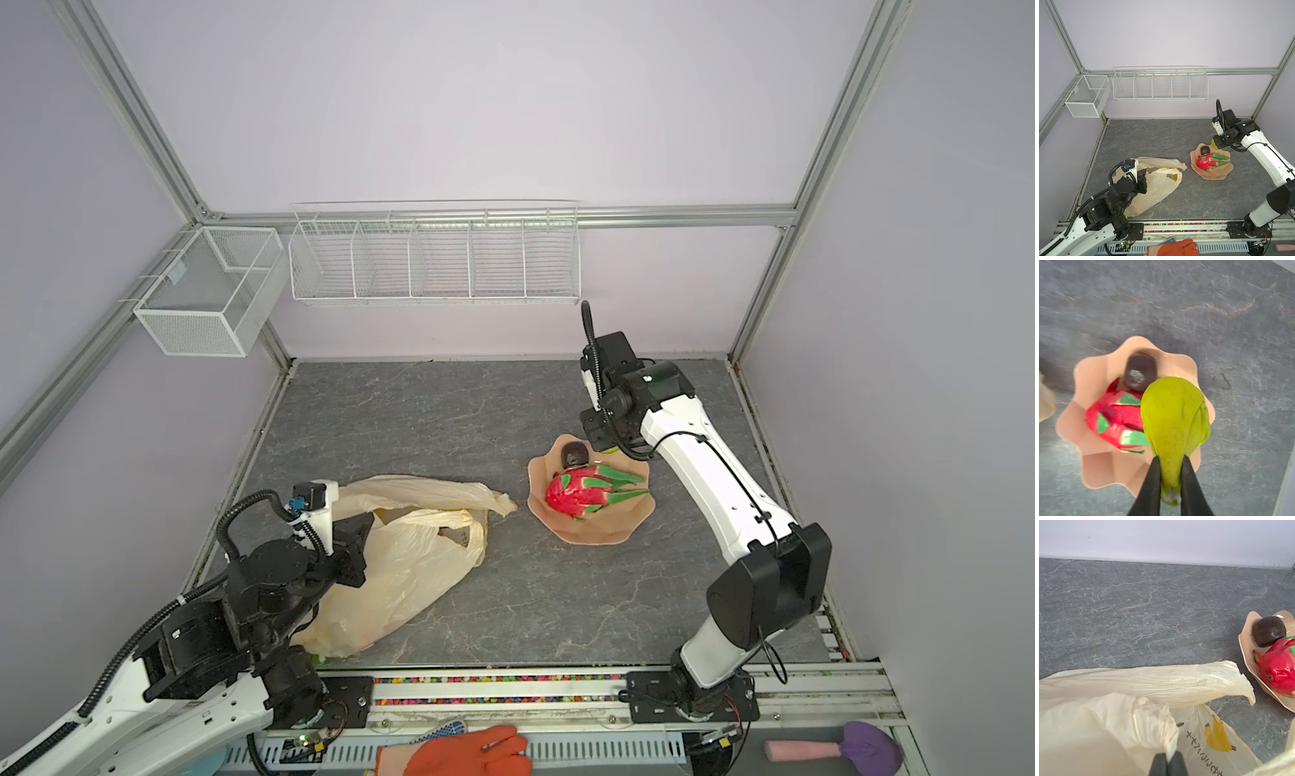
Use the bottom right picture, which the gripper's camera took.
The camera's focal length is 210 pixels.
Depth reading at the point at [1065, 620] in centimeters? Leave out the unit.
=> 43.5
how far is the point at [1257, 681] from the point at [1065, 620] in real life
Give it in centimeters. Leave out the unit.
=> 39.6
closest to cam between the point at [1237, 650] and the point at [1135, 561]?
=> point at [1237, 650]
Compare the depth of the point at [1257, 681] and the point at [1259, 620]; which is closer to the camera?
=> point at [1257, 681]
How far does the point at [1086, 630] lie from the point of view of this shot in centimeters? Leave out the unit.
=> 43.0
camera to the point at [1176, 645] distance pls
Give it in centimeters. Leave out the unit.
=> 45.8
